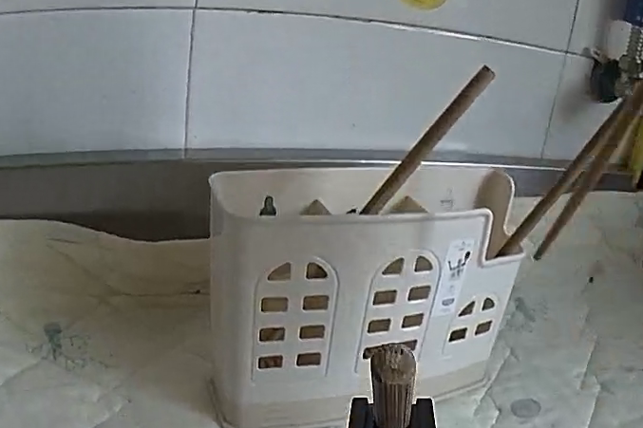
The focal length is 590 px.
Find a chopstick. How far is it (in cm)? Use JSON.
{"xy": [381, 196], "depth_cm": 29.0}
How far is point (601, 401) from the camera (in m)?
0.416
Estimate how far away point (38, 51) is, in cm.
34.0
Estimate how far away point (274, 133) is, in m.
0.448
